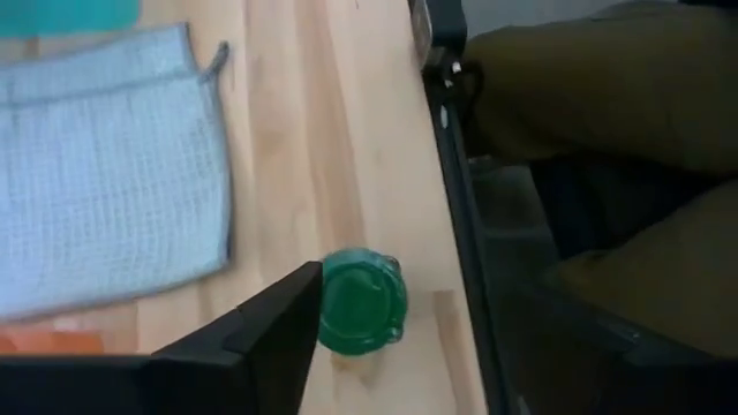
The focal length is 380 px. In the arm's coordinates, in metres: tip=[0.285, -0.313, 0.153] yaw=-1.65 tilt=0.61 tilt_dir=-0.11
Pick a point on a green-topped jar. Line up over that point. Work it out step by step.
Green-topped jar: pixel (360, 302)
Spot straight below the gripper: (395, 286)
Gap right in the image ~ -0.015 m
Gap up in the image ~ -0.006 m
Image right, in the arm's axes = (cos(yaw), sin(yaw)) = (cos(-1.65), sin(-1.65)) = (-0.079, -0.997)
Image up, in the arm's axes = (-sin(yaw), cos(yaw)) = (0.997, -0.079)
Move = gap right * image right + gap up * image up = -0.015 * (-0.079, -0.997) + (-0.006) * (0.997, -0.079) = (-0.005, 0.015) m
New position = tip + move = (0.285, -0.313) + (-0.005, 0.015) = (0.280, -0.298) m
Distance to move = sqrt((-0.005)**2 + 0.015**2) = 0.016 m
Lined up already (within 0.02 m)? 0.016 < 0.02, so yes
